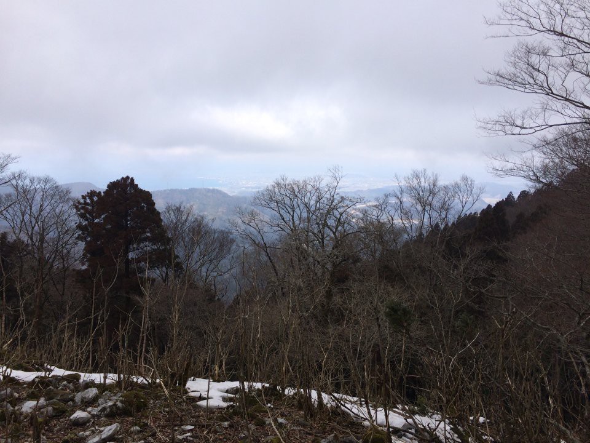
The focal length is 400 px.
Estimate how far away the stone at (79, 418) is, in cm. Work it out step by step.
Opposite edges: (69, 418), (91, 418)
Actual size ≈ 21.3 cm
Size in pixels = 91 - 69 = 22 px
Distance from the camera = focal length * actual size / size in pixels = 400 * 21.3 / 22 = 387.3 cm
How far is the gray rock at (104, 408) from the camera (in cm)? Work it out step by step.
Opposite edges: (88, 410), (124, 410)
Actual size ≈ 36.4 cm
Size in pixels = 124 - 88 = 36 px
Distance from the camera = focal length * actual size / size in pixels = 400 * 36.4 / 36 = 404.4 cm
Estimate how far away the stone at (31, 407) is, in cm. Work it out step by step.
Opposite edges: (20, 411), (45, 399)
Actual size ≈ 27.4 cm
Size in pixels = sqrt((45 - 20)^2 + (411 - 399)^2) = 28 px
Distance from the camera = focal length * actual size / size in pixels = 400 * 27.4 / 28 = 391.4 cm
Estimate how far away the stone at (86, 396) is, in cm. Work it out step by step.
Opposite edges: (74, 401), (98, 391)
Actual size ≈ 28.2 cm
Size in pixels = sqrt((98 - 74)^2 + (401 - 391)^2) = 26 px
Distance from the camera = focal length * actual size / size in pixels = 400 * 28.2 / 26 = 433.8 cm
